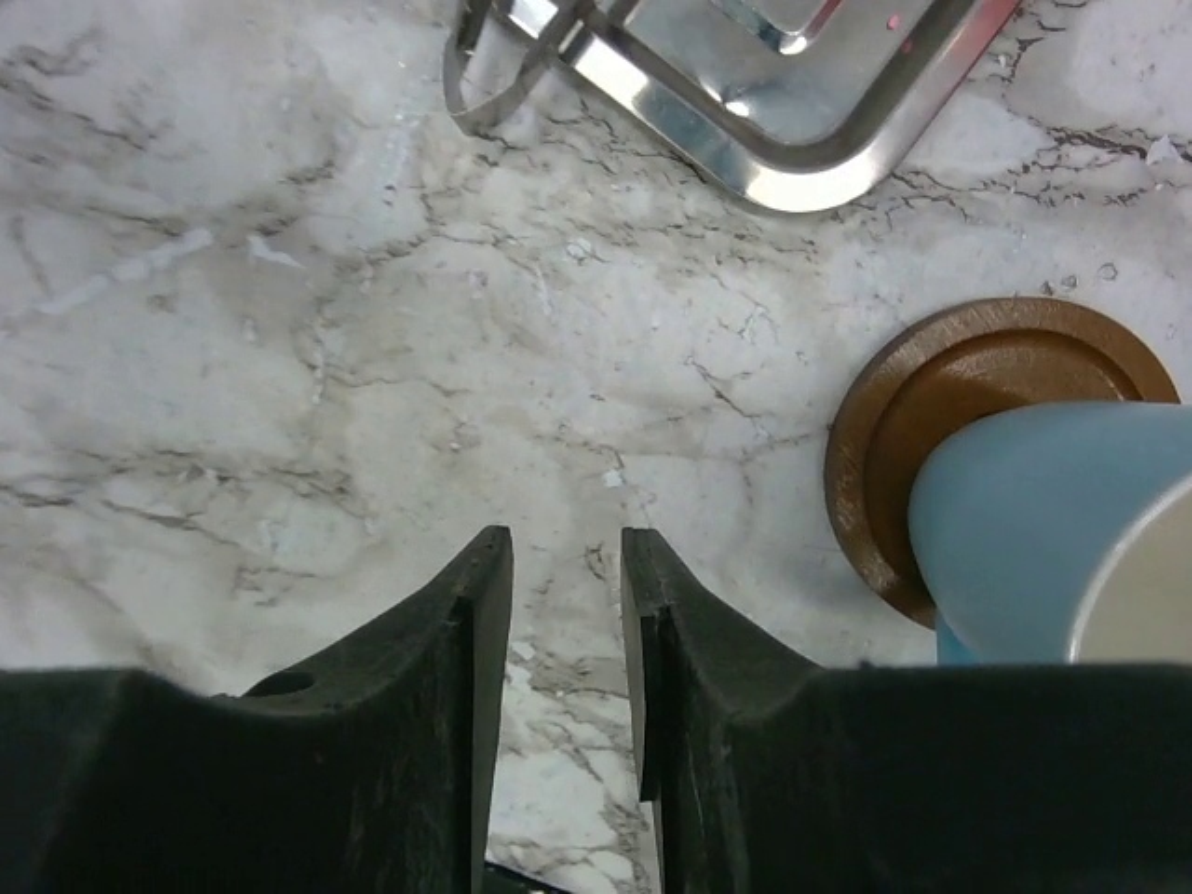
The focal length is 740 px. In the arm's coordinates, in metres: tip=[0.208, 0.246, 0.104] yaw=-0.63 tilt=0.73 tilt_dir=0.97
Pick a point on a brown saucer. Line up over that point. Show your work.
Brown saucer: at (982, 358)
Spot straight below the gripper: (582, 464)
Offset right in the image ~ 0.123 m
Offset up in the image ~ 0.034 m
Image right, in the arm's axes = (cos(yaw), sin(yaw)) = (cos(-0.63), sin(-0.63)) = (0.808, -0.589)
Image up, in the arm's axes = (-sin(yaw), cos(yaw)) = (0.589, 0.808)
Move = offset right * image right + offset up * image up = 0.123 * (0.808, -0.589) + 0.034 * (0.589, 0.808) = (0.119, -0.045) m
New position = tip + move = (0.208, 0.246) + (0.119, -0.045) = (0.327, 0.201) m
Distance to move = sqrt(0.119**2 + (-0.045)**2) = 0.127 m
Lined up before the move (within 0.02 m)? 0.127 >= 0.02, so no
